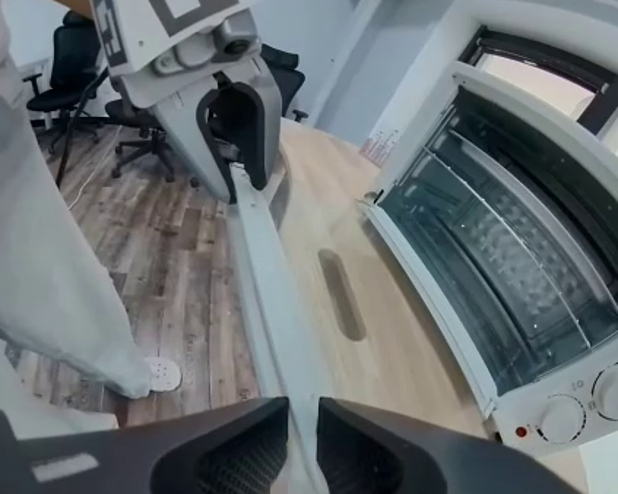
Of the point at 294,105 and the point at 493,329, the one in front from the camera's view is the point at 493,329.
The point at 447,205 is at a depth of 41 cm.
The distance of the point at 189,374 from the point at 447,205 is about 94 cm.
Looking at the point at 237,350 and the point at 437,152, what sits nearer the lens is the point at 437,152.
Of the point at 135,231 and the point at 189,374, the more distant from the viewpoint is the point at 135,231.
